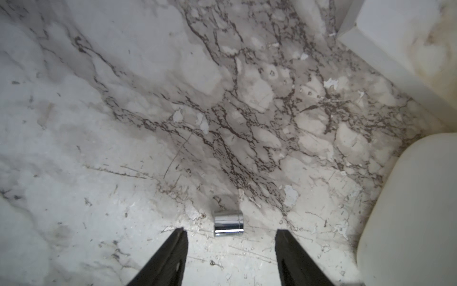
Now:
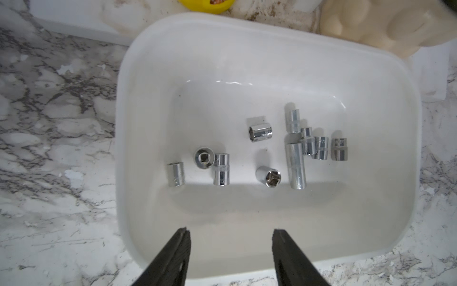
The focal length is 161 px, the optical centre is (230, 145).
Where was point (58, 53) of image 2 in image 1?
[333, 65]
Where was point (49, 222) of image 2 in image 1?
[252, 229]
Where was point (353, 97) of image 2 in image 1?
out of view
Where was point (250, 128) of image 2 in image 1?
out of view
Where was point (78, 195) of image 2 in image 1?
[285, 214]
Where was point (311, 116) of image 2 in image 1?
out of view
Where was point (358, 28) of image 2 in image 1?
out of view
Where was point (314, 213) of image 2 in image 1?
out of view
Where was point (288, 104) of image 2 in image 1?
out of view
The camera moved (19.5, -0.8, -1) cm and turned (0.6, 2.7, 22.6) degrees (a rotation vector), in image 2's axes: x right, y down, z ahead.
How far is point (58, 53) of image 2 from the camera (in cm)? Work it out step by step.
In image 1: (333, 65)
Lens distortion: small, but non-square pixels can throw off triangulation
Depth ≈ 13.9 cm
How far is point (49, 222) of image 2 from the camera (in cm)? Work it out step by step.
In image 1: (252, 229)
Lens distortion: small, but non-square pixels can throw off triangulation
Depth ≈ 14.1 cm
